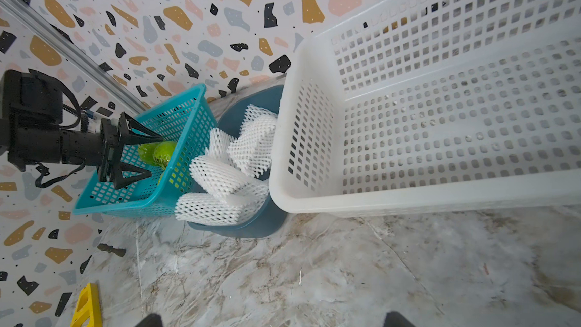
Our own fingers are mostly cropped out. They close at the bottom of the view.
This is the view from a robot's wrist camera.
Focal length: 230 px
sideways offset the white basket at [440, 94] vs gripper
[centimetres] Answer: Approximately 20.8 cm right.
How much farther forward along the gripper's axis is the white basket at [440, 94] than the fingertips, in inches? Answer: That'd be 9.8 in.
